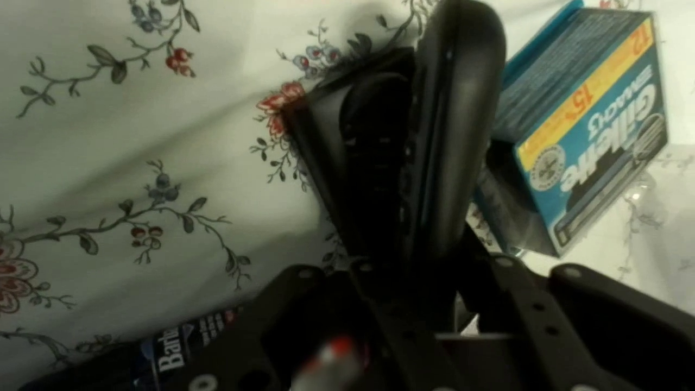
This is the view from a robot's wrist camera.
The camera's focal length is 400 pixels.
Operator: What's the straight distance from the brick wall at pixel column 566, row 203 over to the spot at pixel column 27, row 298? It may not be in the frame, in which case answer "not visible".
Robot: not visible
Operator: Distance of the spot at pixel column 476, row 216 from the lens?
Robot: 8.6in
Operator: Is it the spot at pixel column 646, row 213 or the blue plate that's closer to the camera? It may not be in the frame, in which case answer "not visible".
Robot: not visible
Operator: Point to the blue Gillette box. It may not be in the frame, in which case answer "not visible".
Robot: column 592, row 125
